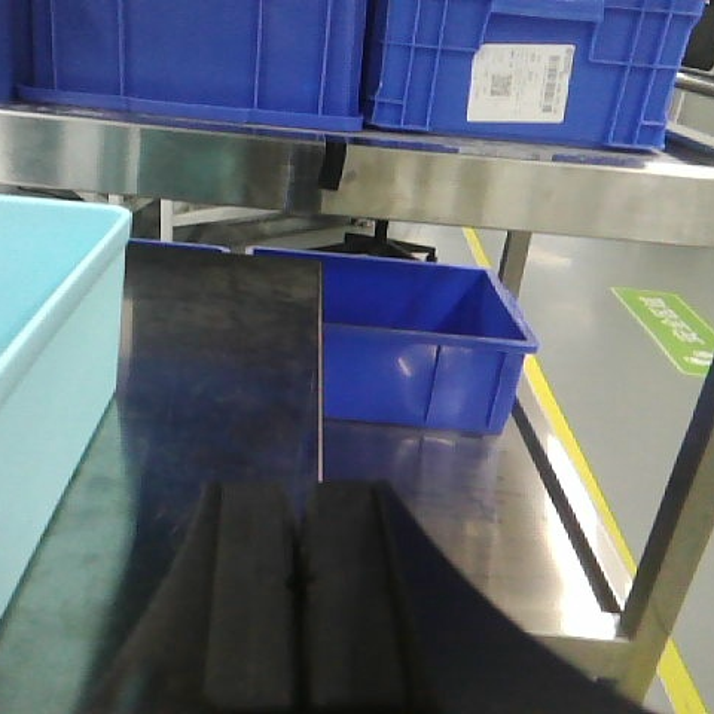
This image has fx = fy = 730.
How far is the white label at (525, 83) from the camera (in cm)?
70.0
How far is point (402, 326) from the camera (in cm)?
130.6
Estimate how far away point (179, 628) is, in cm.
8.1
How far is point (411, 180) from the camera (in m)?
0.574
